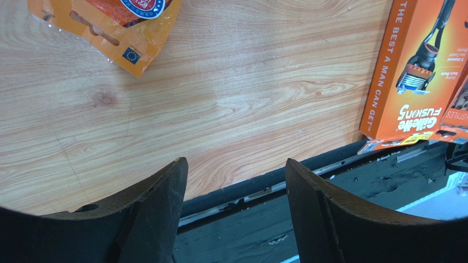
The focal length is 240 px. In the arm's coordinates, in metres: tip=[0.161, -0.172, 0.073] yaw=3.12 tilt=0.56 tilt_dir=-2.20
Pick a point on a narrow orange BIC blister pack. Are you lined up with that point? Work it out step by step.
Narrow orange BIC blister pack: at (124, 26)
Spot straight below the gripper: (210, 125)
Gap right in the picture ≈ -0.055 m
Gap up in the picture ≈ 0.080 m
Picture right, in the arm's axes = (cos(yaw), sin(yaw)) = (cos(3.12), sin(3.12)) = (-1.000, 0.022)
Picture up, in the arm's axes = (-sin(yaw), cos(yaw)) = (-0.022, -1.000)
Move = gap right × picture right + gap up × picture up = -0.055 × (-1.000, 0.022) + 0.080 × (-0.022, -1.000) = (0.053, -0.081) m
Goal = tip + move = (0.161, -0.172) + (0.053, -0.081) = (0.214, -0.253) m
Distance to move = √(0.053² + (-0.081)²) = 0.097 m
Lined up (within 0.02 m)? 0.097 ≥ 0.02, so no
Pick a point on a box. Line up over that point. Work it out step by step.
Box: at (421, 60)
Spot straight below the gripper: (210, 125)
Gap right in the picture ≈ 0.207 m
Gap up in the picture ≈ 0.050 m
Picture right, in the arm's axes = (cos(yaw), sin(yaw)) = (cos(3.12), sin(3.12)) = (-1.000, 0.022)
Picture up, in the arm's axes = (-sin(yaw), cos(yaw)) = (-0.022, -1.000)
Move = gap right × picture right + gap up × picture up = 0.207 × (-1.000, 0.022) + 0.050 × (-0.022, -1.000) = (-0.208, -0.045) m
Goal = tip + move = (0.161, -0.172) + (-0.208, -0.045) = (-0.047, -0.217) m
Distance to move = √((-0.208)² + (-0.045)²) = 0.213 m
Lined up before moving (within 0.02 m)? 0.213 ≥ 0.02, so no
